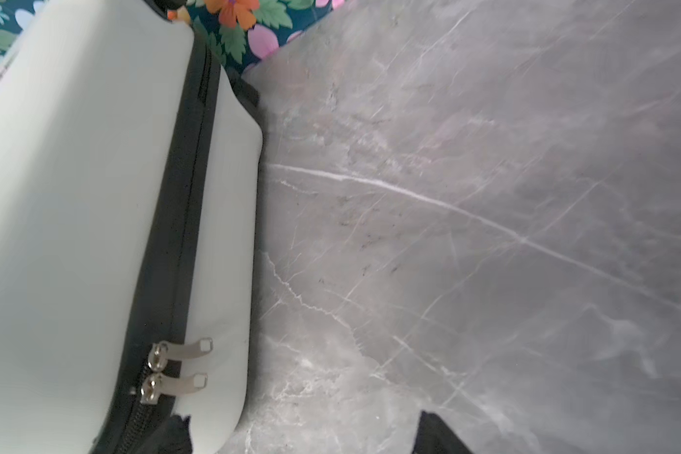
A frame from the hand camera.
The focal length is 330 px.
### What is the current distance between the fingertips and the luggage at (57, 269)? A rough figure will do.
0.13 m

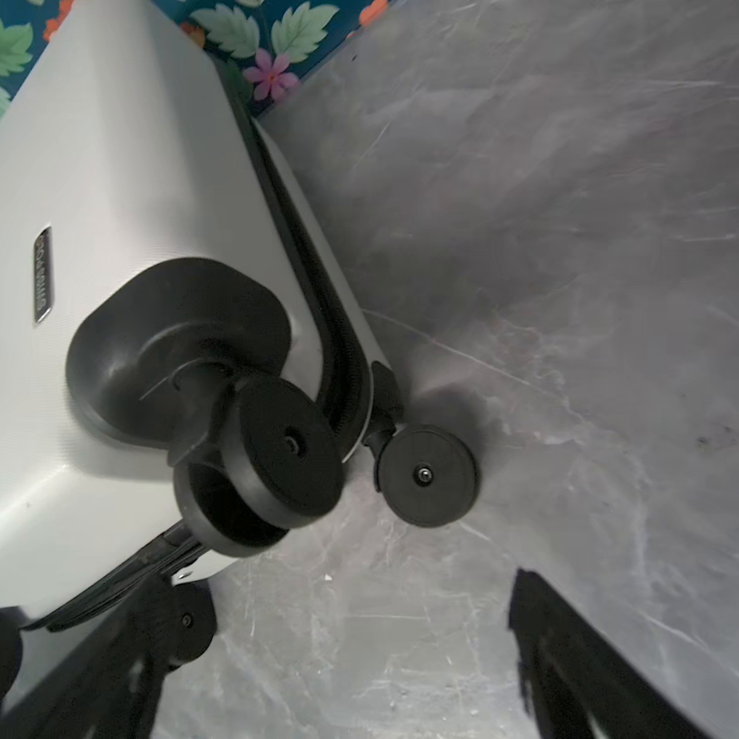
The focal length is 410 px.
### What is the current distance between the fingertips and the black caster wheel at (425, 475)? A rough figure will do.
0.17 m

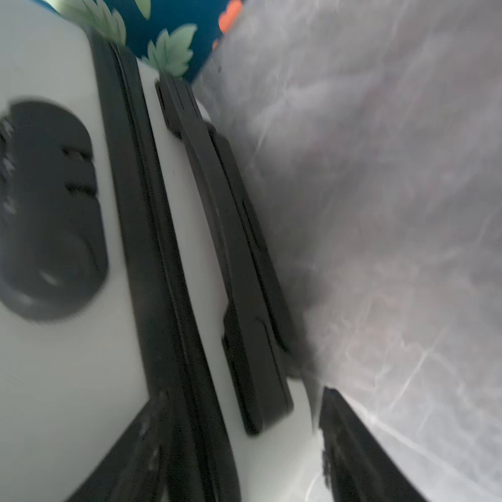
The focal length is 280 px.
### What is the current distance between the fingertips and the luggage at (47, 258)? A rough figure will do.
0.08 m

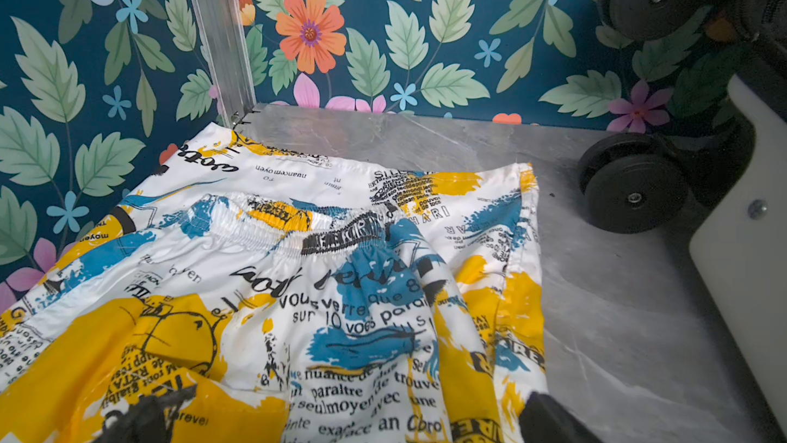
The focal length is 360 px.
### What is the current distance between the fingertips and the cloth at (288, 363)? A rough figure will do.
0.10 m

